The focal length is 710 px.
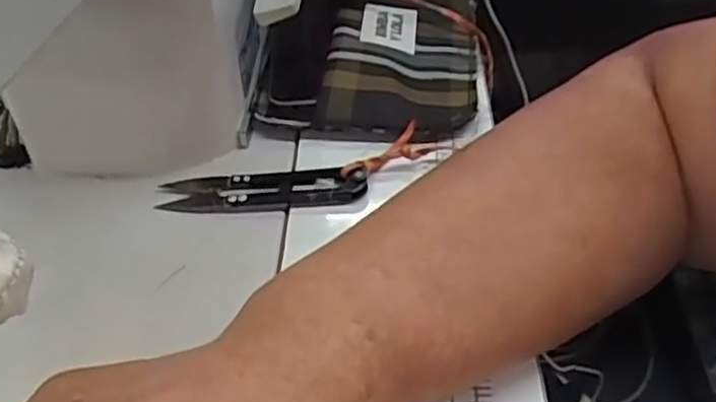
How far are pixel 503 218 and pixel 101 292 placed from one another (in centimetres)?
18.4

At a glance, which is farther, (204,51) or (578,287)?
(204,51)

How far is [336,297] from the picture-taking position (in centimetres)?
23.6

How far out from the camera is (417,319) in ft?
0.77

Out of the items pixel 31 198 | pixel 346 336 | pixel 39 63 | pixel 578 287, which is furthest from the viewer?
pixel 31 198

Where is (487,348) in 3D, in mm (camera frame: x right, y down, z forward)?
(45, 51, 247)

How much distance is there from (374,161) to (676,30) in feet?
0.51

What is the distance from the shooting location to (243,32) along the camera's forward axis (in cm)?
38.5

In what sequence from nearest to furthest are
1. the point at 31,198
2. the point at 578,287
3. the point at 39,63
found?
the point at 578,287, the point at 39,63, the point at 31,198

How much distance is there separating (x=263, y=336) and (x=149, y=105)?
16.5cm

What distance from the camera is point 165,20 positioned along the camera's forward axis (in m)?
0.32

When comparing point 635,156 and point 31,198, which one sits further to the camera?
point 31,198

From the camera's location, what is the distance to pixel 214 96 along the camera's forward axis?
1.184ft

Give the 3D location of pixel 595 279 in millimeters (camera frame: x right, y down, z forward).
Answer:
(91, 30, 272)

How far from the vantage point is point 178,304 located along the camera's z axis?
31.5cm

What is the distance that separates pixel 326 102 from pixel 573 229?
0.563 feet

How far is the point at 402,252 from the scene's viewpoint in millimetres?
251

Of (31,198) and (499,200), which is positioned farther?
(31,198)

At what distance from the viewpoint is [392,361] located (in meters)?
0.23

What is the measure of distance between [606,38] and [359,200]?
75.9cm

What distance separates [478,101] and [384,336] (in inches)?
7.92

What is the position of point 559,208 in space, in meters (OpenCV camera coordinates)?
(0.078, 0.003, 0.273)

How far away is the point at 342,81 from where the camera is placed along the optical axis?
398 millimetres
